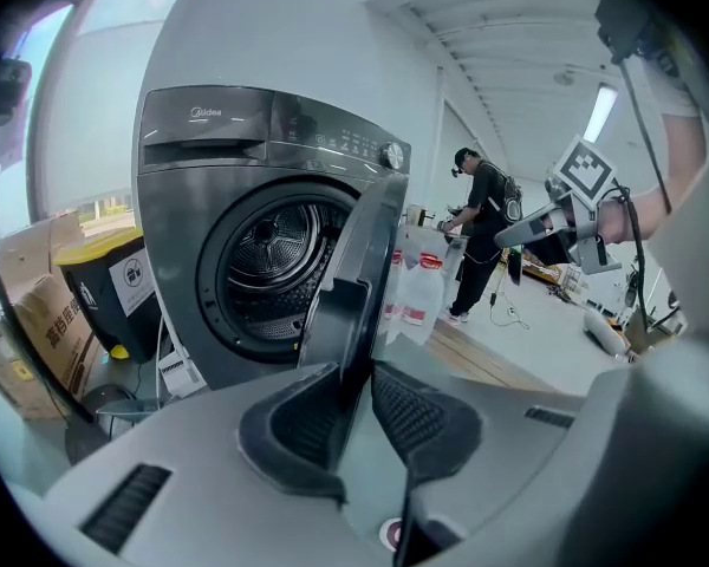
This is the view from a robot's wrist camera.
which one is more distant the point at <277, 252> or the point at <356, 268>

point at <277, 252>

which one is more distant the point at <327, 165> or the point at <330, 331>

point at <327, 165>

which one is more distant the point at <251, 369> or the point at <424, 195>

point at <424, 195>

What depth would a depth sensor at the camera report for the point at <357, 258>, in inches? Number only.

4.4

Find the distance between the point at <251, 369> and the point at <277, 252>. Measure in inches. Number only.

21.4

Estimate, in the real 3D scene, the distance from the point at <357, 258> to the point at <327, 165>. Measure in inches. Number only.

10.7

